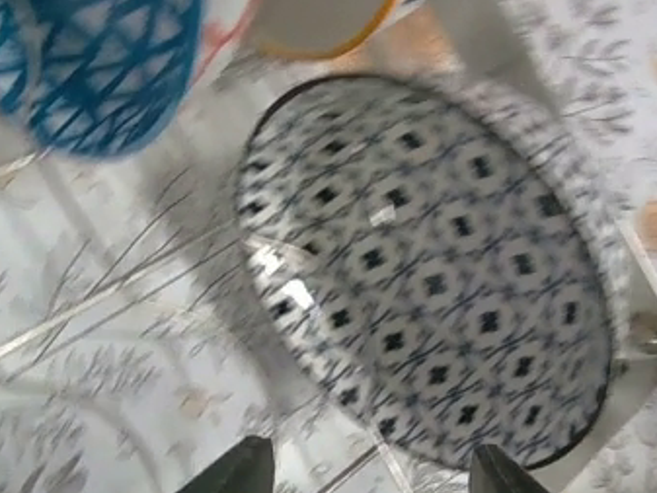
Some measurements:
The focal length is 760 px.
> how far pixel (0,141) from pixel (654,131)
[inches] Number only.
12.3
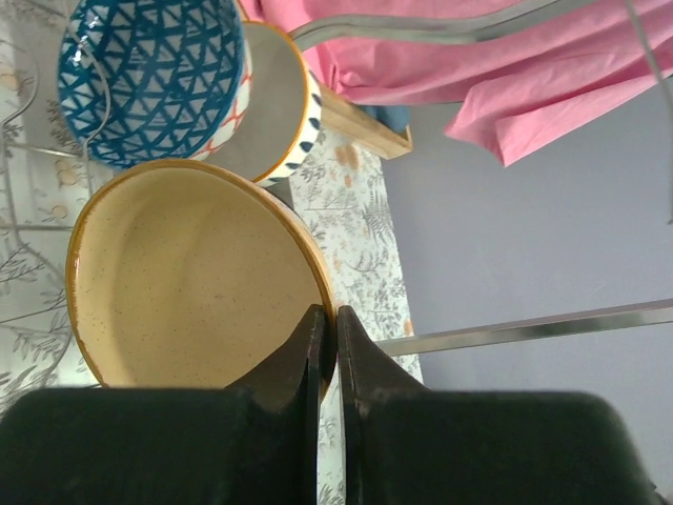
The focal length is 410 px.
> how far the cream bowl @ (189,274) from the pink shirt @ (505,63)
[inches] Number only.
17.1
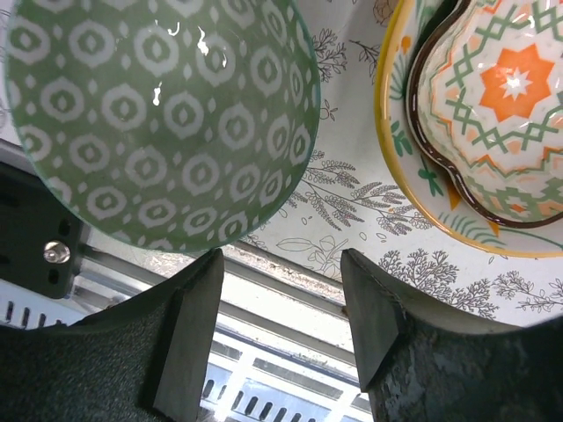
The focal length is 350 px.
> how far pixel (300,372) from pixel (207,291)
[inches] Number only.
5.5
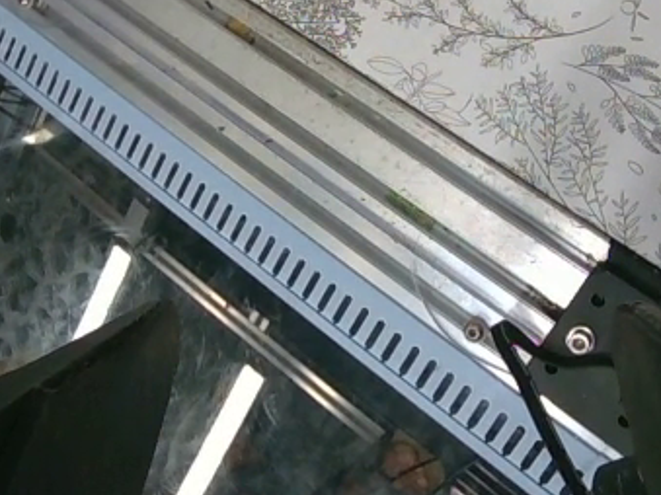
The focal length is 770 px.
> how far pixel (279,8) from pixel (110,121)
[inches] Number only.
5.4
